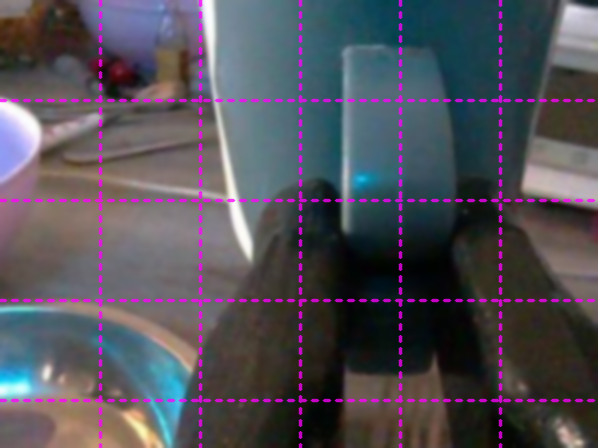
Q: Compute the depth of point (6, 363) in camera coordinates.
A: 7.9 inches
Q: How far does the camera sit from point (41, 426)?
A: 7.6 inches
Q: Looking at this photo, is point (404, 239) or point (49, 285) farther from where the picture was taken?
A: Point (49, 285)
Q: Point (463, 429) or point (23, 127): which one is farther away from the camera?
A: Point (23, 127)
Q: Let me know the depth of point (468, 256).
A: 2.8 inches
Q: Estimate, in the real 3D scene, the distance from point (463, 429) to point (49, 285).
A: 9.5 inches
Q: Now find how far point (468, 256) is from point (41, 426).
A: 6.7 inches
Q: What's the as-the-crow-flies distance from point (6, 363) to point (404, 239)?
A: 6.9 inches
